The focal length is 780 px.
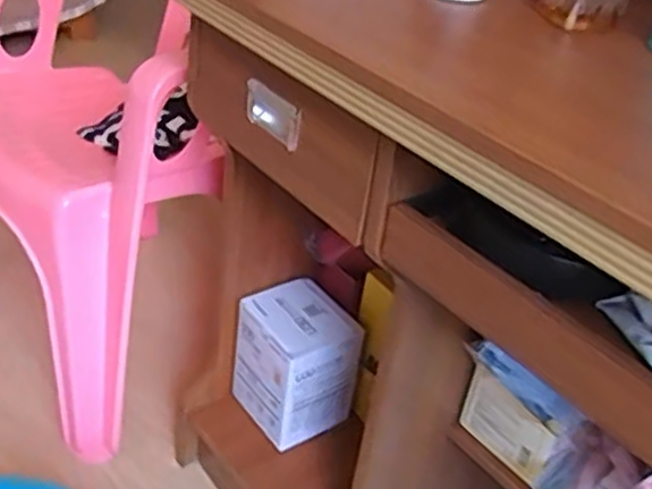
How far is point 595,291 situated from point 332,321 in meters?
0.503

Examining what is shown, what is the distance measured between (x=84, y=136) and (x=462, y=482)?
2.395 feet

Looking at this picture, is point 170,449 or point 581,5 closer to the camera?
point 581,5

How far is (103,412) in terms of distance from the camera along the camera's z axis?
1132 millimetres

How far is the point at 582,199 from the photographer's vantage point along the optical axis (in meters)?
0.445

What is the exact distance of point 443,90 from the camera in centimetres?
54.4

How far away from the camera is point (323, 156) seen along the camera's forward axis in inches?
26.74

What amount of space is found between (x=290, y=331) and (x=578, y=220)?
0.592 meters

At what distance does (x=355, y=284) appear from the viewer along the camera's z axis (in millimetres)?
1041

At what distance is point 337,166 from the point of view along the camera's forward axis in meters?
0.666

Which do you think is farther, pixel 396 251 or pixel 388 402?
pixel 388 402

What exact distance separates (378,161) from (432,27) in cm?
13.5

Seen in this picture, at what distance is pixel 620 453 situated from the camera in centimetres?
76.1

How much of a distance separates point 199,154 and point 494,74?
62.1 centimetres

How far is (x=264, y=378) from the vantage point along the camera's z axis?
3.382 feet

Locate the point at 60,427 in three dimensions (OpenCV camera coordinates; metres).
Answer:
(-0.389, 0.267, 1.146)

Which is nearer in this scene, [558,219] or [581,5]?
[558,219]

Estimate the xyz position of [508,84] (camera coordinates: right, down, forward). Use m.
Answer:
(0.131, -0.115, 0.567)

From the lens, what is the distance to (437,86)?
55.2 cm

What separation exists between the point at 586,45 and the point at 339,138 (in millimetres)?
223

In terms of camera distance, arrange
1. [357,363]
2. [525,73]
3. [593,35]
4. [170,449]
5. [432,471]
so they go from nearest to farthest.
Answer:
[525,73]
[593,35]
[432,471]
[357,363]
[170,449]

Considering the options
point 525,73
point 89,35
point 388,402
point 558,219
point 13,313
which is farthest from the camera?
point 89,35

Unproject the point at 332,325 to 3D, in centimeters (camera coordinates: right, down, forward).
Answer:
(0.8, 10.5, 103.4)
